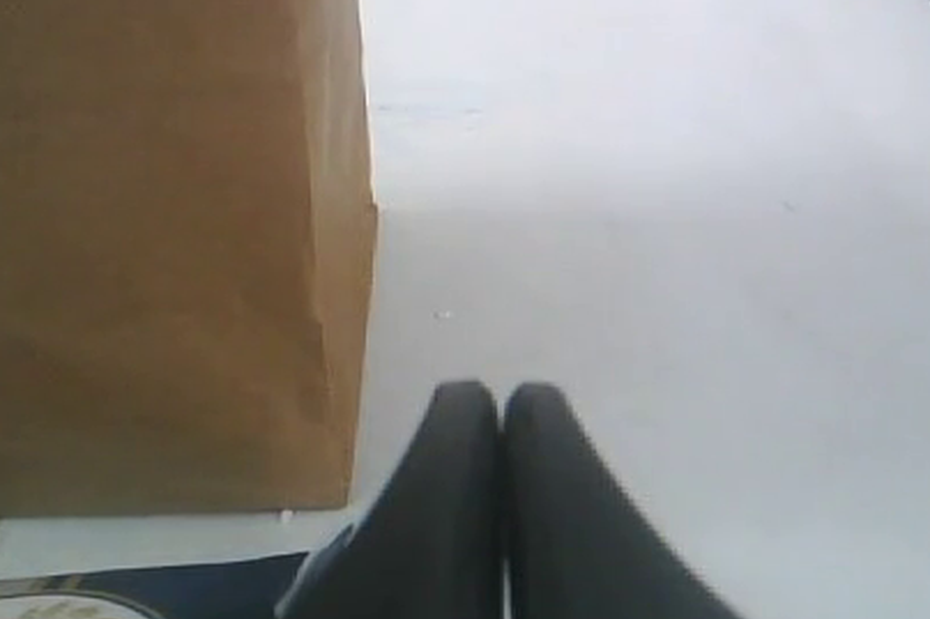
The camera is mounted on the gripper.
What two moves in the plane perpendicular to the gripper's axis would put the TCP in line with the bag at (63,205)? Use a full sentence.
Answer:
To line the gripper up with the bag at (63,205) in its own frame, it should move 0.097 metres to the left and 0.030 metres down.
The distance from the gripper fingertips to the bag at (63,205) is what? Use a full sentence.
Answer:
The distance from the fingertips to the bag at (63,205) is 0.181 metres.
